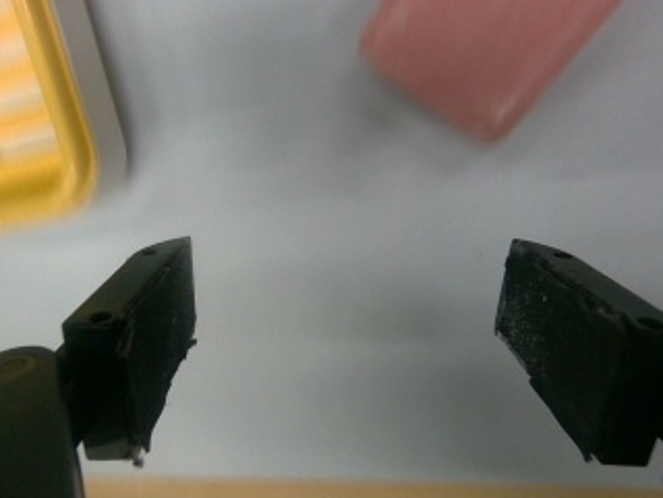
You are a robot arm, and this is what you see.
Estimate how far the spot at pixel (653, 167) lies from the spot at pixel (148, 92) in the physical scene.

About 17.9 cm

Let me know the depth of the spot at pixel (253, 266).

About 18.3 cm

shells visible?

Nope

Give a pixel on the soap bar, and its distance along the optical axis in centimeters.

(485, 57), 12.5 cm

